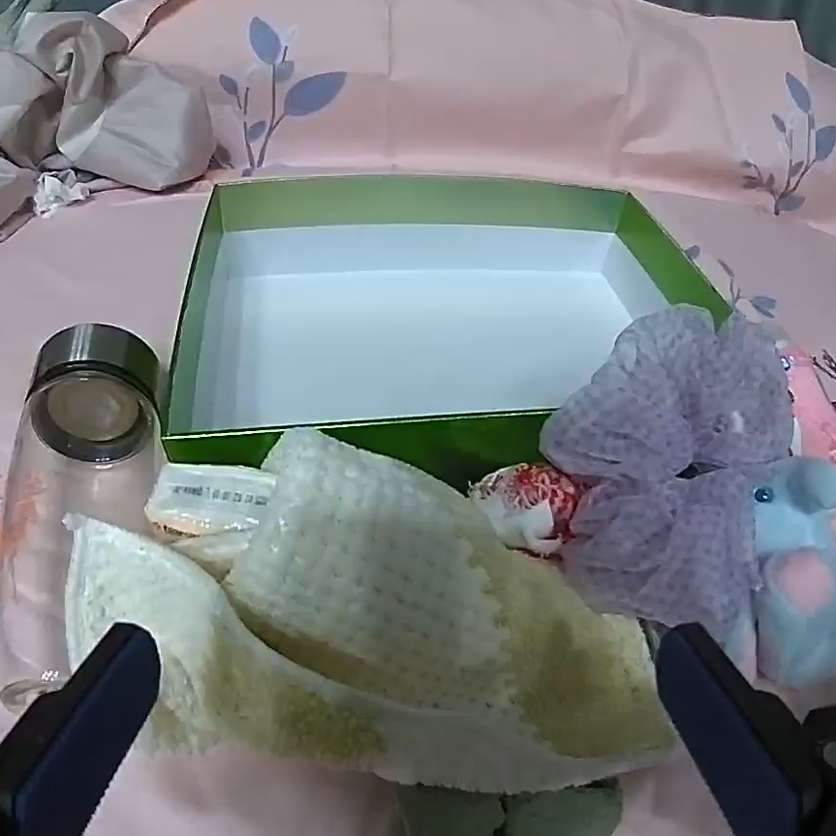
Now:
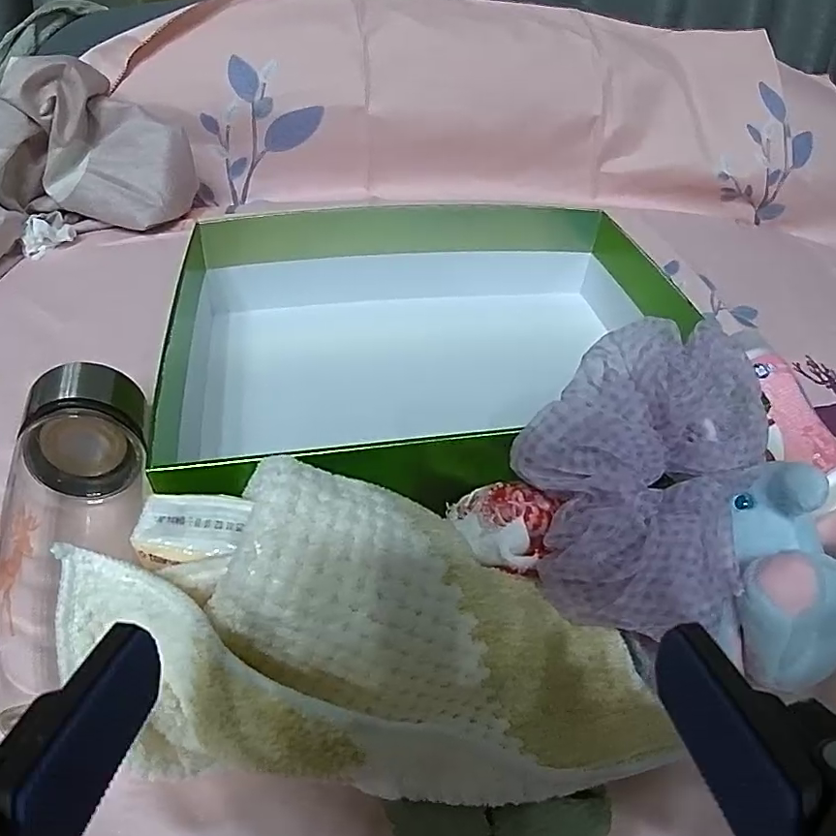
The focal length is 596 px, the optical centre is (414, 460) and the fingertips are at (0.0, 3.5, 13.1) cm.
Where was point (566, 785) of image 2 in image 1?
[581, 774]
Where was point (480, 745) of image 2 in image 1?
[498, 732]
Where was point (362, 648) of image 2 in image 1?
[384, 630]
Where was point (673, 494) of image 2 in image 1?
[699, 484]
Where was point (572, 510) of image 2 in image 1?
[599, 495]
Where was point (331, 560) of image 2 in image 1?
[357, 539]
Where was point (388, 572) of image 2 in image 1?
[414, 552]
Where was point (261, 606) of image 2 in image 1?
[281, 584]
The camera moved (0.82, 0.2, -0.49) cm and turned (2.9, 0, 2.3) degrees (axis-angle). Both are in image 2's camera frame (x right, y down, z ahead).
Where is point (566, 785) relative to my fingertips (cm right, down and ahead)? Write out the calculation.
Same point in image 1: (581, 774)
Lens distortion: too large to triangulate
Depth by eye ≈ 14.7 cm
Right of the camera ≈ 4.3 cm
Down from the camera ≈ 9.2 cm
From the fingertips = (right, down, depth) - fingertips = (4.3, 9.2, 14.7) - (0.0, 3.5, 13.1) = (4.3, 5.7, 1.6) cm
Between the fingers? no
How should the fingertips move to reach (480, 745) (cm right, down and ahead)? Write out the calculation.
Same point in image 1: (498, 732)
Lens distortion: too large to triangulate
Depth by eye ≈ 14.2 cm
Right of the camera ≈ 1.7 cm
Down from the camera ≈ 7.4 cm
From the fingertips = (right, down, depth) - fingertips = (1.7, 7.4, 14.2) - (0.0, 3.5, 13.1) = (1.7, 3.9, 1.1) cm
Between the fingers? no
